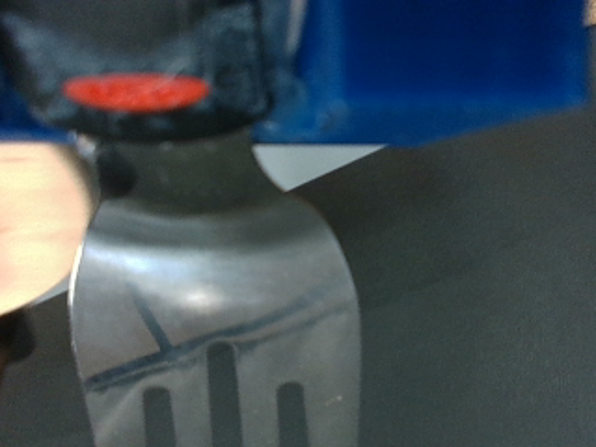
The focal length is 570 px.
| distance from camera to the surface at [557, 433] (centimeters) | 28 |
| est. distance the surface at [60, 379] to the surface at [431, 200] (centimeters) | 31 |
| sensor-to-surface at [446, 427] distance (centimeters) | 30 |
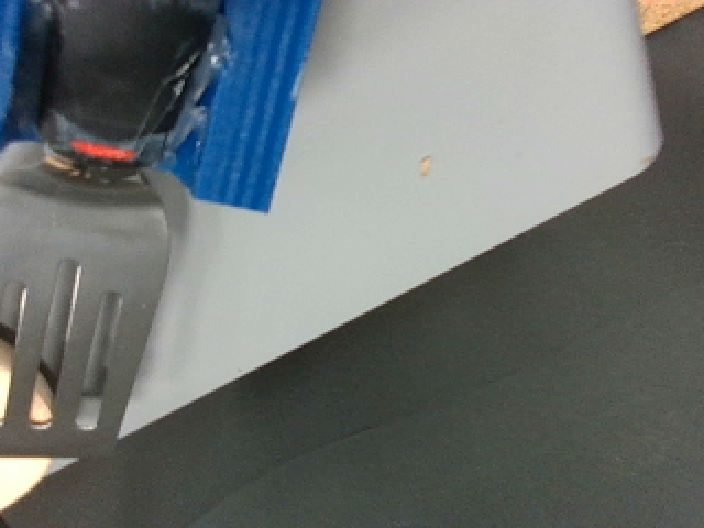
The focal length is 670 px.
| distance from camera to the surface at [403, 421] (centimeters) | 36 |
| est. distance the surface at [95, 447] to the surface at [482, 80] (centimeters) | 15 |
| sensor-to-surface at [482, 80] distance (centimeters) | 16 |
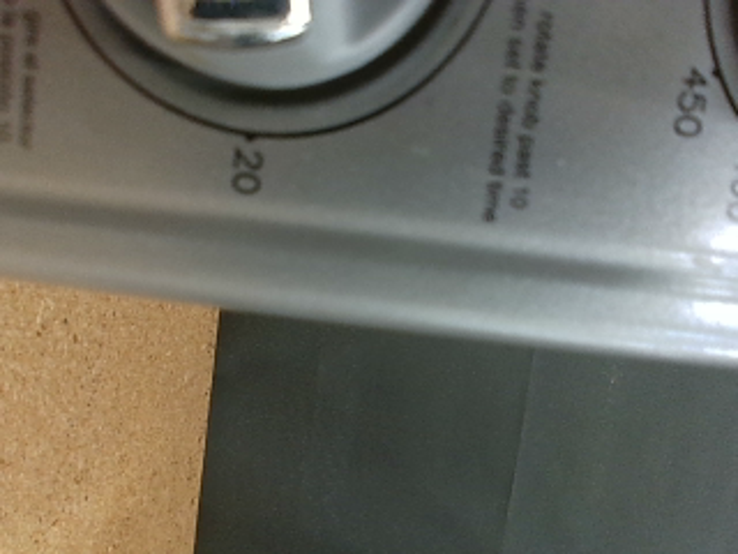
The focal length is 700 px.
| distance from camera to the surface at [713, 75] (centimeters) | 7 |
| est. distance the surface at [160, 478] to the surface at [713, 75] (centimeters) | 37 |
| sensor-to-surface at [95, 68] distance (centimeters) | 7 |
